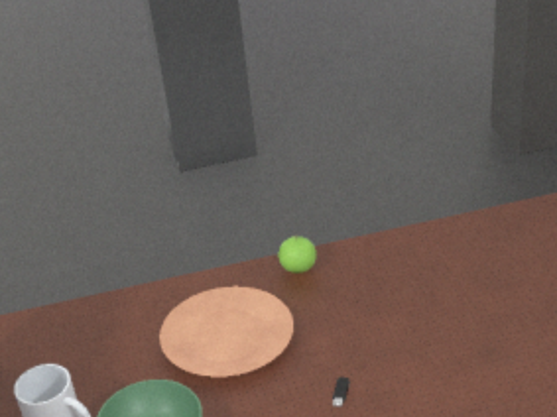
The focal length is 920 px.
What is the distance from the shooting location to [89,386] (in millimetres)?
1321

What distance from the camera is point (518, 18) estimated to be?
2.85 metres

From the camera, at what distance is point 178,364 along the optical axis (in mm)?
1322

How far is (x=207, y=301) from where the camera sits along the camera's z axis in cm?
144.3
